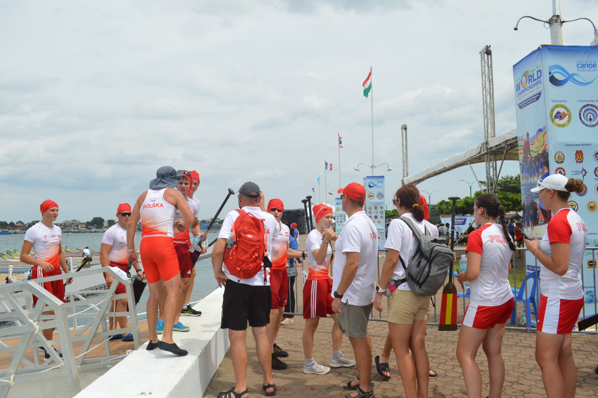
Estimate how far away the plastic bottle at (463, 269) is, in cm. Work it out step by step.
Edge pixels: (462, 254), (465, 290)
Actual size ≈ 36.0 cm
Apparent size = √((465 - 462)² + (290 - 254)²) = 36 px
Focal length ≈ 430 px
Depth = focal length × actual size / apparent size = 430 × 36.0 / 36 = 430.0 cm
